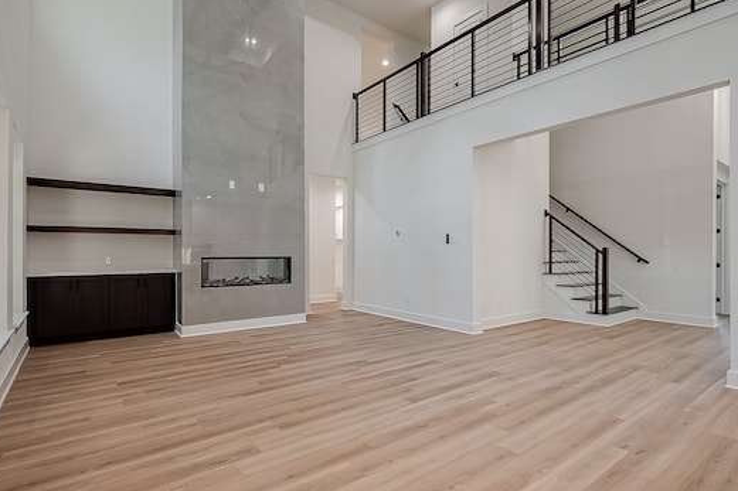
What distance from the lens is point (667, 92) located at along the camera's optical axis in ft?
12.1

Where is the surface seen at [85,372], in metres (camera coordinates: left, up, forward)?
(2.64, -1.19, 3.59)

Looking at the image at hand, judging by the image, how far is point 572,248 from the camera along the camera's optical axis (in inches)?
291

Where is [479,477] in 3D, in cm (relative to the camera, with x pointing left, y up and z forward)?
(-54, -115, 198)

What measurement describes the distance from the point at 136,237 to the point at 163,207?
0.57 m

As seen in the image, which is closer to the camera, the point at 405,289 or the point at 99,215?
the point at 99,215

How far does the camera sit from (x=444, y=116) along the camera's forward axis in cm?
595

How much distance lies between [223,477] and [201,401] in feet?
3.74

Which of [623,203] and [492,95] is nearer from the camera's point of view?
[492,95]

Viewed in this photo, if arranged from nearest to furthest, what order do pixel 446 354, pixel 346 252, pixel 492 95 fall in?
pixel 446 354, pixel 492 95, pixel 346 252

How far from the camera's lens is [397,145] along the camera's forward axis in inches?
269

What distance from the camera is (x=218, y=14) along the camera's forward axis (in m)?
5.68

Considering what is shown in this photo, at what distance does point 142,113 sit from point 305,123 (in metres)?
2.57

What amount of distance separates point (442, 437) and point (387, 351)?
6.87 ft

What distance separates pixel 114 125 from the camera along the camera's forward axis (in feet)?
18.0

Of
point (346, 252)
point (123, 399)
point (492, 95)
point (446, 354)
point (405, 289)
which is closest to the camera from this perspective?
point (123, 399)

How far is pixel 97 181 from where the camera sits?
536 cm

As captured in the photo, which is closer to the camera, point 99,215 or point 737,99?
point 737,99

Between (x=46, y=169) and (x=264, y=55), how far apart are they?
3383 mm

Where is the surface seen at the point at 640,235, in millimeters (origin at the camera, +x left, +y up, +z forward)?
(-4516, 157, 6864)

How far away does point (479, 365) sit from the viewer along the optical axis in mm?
3931

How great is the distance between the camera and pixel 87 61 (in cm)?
537

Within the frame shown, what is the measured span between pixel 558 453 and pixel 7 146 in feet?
14.9
